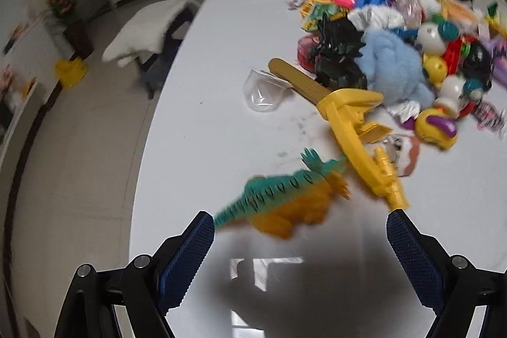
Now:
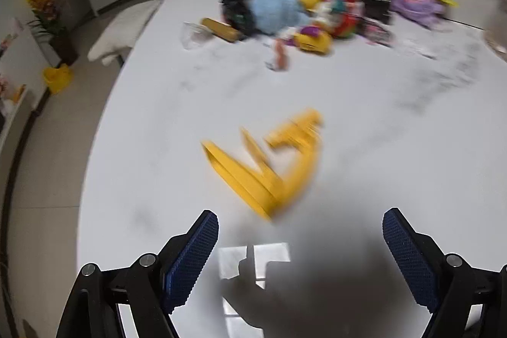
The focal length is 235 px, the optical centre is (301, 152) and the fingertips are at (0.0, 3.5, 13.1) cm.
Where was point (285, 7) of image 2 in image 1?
[408, 75]
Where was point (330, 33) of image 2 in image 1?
[453, 120]
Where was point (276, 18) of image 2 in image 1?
[396, 91]
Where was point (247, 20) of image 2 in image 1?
[352, 84]
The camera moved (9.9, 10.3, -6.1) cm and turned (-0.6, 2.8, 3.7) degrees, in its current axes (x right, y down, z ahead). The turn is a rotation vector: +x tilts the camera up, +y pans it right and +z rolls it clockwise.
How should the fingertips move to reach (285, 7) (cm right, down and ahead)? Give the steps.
In image 1: (408, 75)
Lens distortion: too large to triangulate
Depth by eye ≈ 24.4 cm
Right of the camera ≈ -2.0 cm
Down from the camera ≈ -17.5 cm
Offset = (right, down, depth) - fingertips = (-2.0, -17.5, 24.4) - (0.0, 3.5, 13.1) = (-2.0, -21.0, 11.3) cm
If I closed now, would that point be between the fingertips? no
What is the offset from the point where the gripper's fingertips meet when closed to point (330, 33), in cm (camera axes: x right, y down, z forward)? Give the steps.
In image 1: (453, 120)
Lens distortion: too large to triangulate
Depth by eye ≈ 27.0 cm
Right of the camera ≈ 3.7 cm
Down from the camera ≈ -15.0 cm
Offset = (right, down, depth) - fingertips = (3.7, -15.0, 27.0) - (0.0, 3.5, 13.1) = (3.7, -18.5, 13.9) cm
If I closed now, would that point be between the fingertips? no
